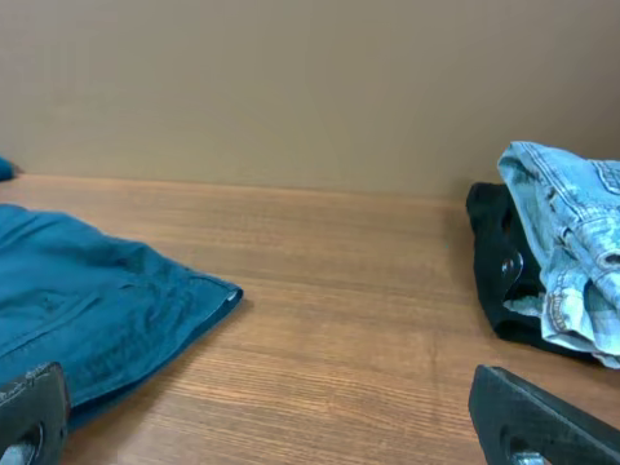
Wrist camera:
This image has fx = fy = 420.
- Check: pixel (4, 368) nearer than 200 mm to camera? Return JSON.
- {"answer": false}
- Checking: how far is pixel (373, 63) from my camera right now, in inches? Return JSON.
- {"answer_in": 20.9}
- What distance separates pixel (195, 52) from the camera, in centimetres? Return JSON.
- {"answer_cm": 54.4}
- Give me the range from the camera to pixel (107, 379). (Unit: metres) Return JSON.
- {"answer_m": 0.279}
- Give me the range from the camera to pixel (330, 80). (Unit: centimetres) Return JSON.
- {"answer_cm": 54.6}
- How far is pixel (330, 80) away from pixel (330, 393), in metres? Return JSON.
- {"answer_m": 0.395}
